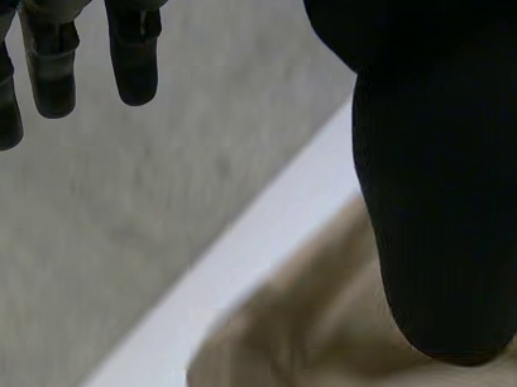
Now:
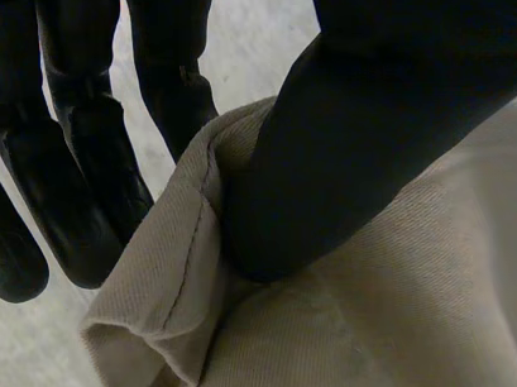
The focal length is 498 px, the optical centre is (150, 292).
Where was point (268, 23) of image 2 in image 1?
out of view
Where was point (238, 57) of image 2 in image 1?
out of view
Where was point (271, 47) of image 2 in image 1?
out of view
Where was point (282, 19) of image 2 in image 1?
out of view
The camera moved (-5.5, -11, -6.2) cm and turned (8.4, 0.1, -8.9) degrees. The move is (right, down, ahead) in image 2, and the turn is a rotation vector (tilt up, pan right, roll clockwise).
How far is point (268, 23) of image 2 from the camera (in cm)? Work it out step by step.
In image 1: out of view, so can't triangulate
Depth by eye ≈ 86.8 cm
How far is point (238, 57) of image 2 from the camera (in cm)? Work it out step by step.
In image 1: out of view, so can't triangulate
Depth by eye ≈ 84.1 cm
